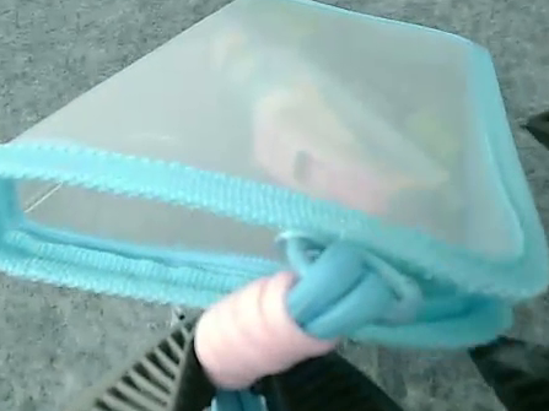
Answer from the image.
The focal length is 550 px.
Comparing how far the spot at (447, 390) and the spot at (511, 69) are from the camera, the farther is the spot at (511, 69).
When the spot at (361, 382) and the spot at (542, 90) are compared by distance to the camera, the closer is the spot at (361, 382).
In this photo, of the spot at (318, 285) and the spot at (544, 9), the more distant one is the spot at (544, 9).
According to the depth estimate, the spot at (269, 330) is nine centimetres from the camera.
